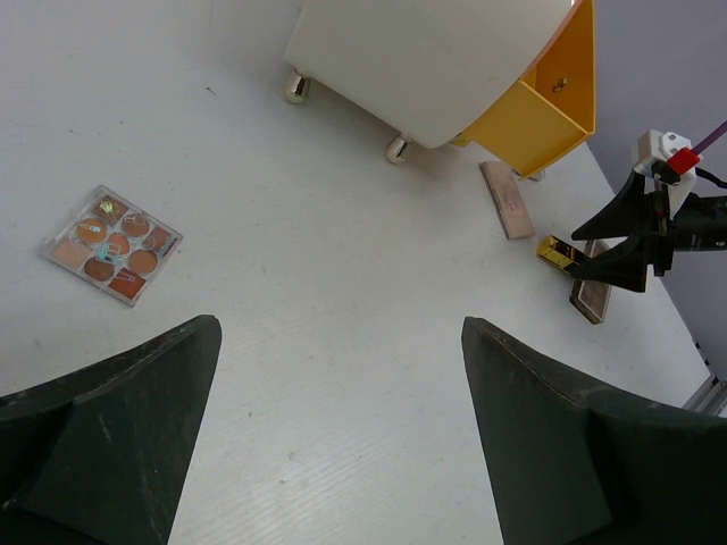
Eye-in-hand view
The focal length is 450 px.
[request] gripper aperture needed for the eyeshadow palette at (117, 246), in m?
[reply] 0.069 m.
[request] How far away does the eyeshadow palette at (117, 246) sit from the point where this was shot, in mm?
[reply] 325 mm.
